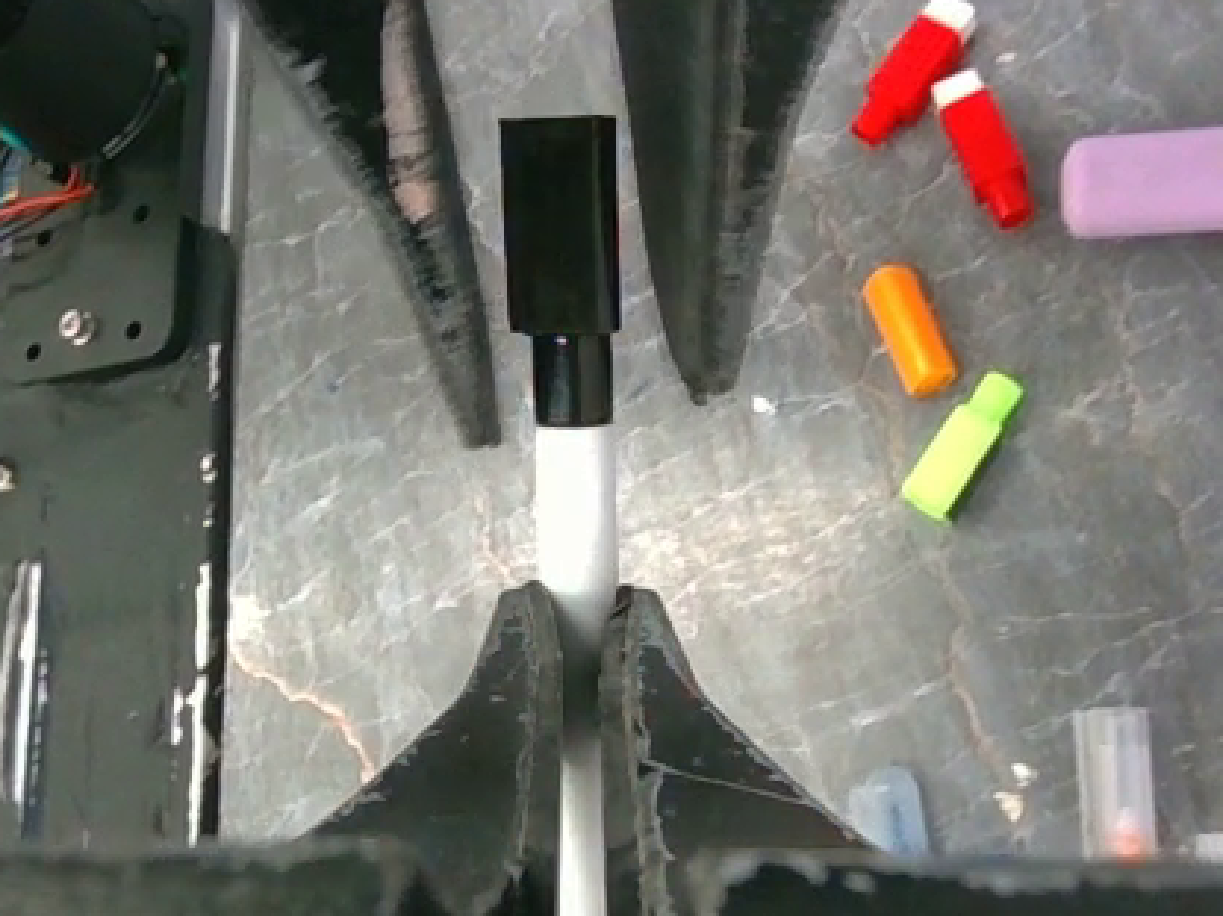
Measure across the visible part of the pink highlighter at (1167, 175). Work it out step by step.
Real size ≈ 2.3 cm
Endpoints: (1164, 130), (1172, 233)
Size in the image = √((1172 - 1164)² + (233 - 130)²) = 103 px
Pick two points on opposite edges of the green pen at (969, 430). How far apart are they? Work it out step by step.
Real size ≈ 3.7 cm
Endpoints: (920, 508), (1006, 374)
Size in the image = √((1006 - 920)² + (508 - 374)²) = 159 px
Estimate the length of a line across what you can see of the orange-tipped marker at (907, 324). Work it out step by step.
Real size ≈ 3.2 cm
Endpoints: (884, 270), (936, 392)
Size in the image = √((936 - 884)² + (392 - 270)²) = 133 px
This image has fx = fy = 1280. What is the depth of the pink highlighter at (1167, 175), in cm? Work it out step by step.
Depth = focal length · real size / size in the image = 1280 · 2.3 / 103 = 28.6 cm
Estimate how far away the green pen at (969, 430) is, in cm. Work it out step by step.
Depth = focal length · real size / size in the image = 1280 · 3.7 / 159 = 29.8 cm
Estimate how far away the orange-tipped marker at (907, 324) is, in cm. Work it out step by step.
Depth = focal length · real size / size in the image = 1280 · 3.2 / 133 = 30.8 cm
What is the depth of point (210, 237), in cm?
39.8
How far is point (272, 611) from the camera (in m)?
0.358
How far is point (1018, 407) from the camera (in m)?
0.294
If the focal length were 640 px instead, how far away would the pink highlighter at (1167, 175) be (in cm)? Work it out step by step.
Depth = focal length · real size / size in the image = 640 · 2.3 / 103 = 14.3 cm
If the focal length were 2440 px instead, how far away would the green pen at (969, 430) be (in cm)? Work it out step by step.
Depth = focal length · real size / size in the image = 2440 · 3.7 / 159 = 56.8 cm
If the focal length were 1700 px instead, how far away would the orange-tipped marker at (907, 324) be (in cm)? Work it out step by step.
Depth = focal length · real size / size in the image = 1700 · 3.2 / 133 = 40.9 cm
